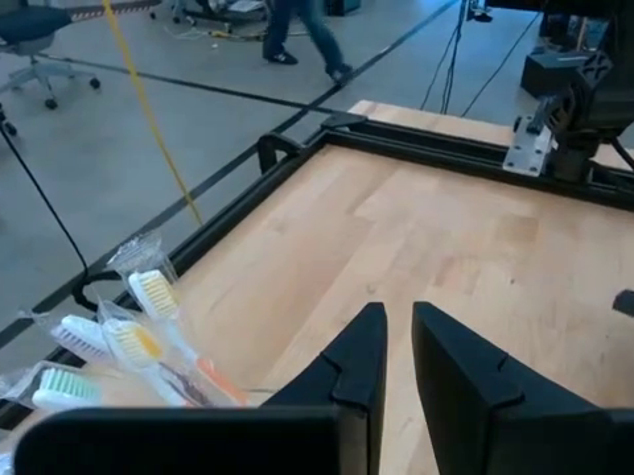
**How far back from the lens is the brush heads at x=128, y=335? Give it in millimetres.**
Approximately 208 millimetres.

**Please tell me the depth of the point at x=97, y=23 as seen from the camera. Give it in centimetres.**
Approximately 454 centimetres.

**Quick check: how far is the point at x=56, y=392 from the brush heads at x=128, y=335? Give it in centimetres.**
Approximately 3 centimetres.

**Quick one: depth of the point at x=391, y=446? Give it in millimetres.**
Approximately 321 millimetres.

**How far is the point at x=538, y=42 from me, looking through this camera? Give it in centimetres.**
Approximately 336 centimetres.

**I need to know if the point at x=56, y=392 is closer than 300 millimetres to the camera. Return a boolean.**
True

